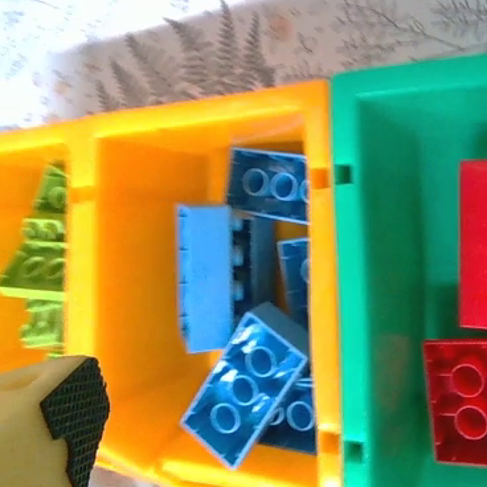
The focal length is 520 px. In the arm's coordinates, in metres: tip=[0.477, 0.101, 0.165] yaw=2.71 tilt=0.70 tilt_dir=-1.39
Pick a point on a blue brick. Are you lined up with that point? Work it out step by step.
Blue brick: pixel (262, 361)
Going straight down, the gripper lands at: (457, 301)
Gap right in the image ≈ -0.080 m
Gap up in the image ≈ -0.027 m
Image right, in the arm's axes = (cos(yaw), sin(yaw)) = (cos(2.71), sin(2.71)) = (-0.908, 0.418)
Image up, in the arm's axes = (-sin(yaw), cos(yaw)) = (-0.418, -0.908)
Move = gap right · image right + gap up · image up = -0.080 · (-0.908, 0.418) + (-0.027) · (-0.418, -0.908) = (0.084, -0.009) m
Target = tip + move = (0.477, 0.101) + (0.084, -0.009) = (0.561, 0.092) m
Length of the move = √(0.084² + (-0.009)²) = 0.084 m
Lined up (within 0.02 m)? 0.084 ≥ 0.02, so no
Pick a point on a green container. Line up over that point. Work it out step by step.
Green container: pixel (406, 121)
Going straight down, the gripper lands at: (457, 301)
Gap right in the image ≈ -0.015 m
Gap up in the image ≈ 0.070 m
Image right, in the arm's axes = (cos(yaw), sin(yaw)) = (cos(2.71), sin(2.71)) = (-0.908, 0.418)
Image up, in the arm's axes = (-sin(yaw), cos(yaw)) = (-0.418, -0.908)
Move = gap right · image right + gap up · image up = -0.015 · (-0.908, 0.418) + 0.070 · (-0.418, -0.908) = (-0.016, -0.070) m
Target = tip + move = (0.477, 0.101) + (-0.016, -0.070) = (0.461, 0.031) m
Length of the move = √((-0.016)² + (-0.070)²) = 0.072 m
Already lined up (within 0.02 m)? 0.072 ≥ 0.02, so no
